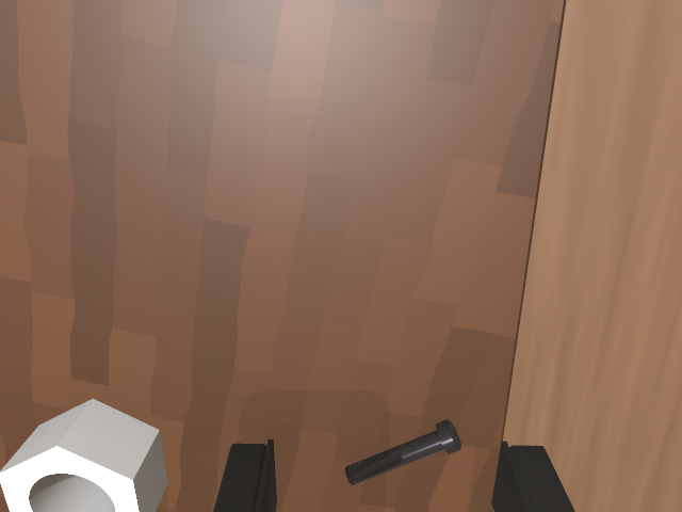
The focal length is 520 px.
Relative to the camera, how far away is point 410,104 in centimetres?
10.1

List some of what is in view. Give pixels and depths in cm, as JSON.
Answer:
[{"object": "bolt", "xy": [406, 453], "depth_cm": 12.8}, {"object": "nut", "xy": [93, 456], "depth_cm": 12.0}]

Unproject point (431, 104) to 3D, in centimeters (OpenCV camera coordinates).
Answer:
(1.7, -2.9, 10.1)

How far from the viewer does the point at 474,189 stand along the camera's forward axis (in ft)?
0.352

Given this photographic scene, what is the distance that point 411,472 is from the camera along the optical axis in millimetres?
137

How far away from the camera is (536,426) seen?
12.8 cm

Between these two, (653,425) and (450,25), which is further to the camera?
(653,425)

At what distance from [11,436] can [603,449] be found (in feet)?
0.504

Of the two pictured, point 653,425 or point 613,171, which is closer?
point 613,171

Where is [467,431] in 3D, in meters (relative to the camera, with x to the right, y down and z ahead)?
(0.032, 0.044, 0.131)

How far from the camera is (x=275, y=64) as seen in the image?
0.327 ft

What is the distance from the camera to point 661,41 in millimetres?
94

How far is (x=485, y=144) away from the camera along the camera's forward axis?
104 mm

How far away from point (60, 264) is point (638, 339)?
0.433 ft

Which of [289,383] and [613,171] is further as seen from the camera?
[289,383]

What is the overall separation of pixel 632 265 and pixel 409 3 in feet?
0.231

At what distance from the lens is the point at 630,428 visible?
127 mm

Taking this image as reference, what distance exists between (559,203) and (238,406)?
9.0cm
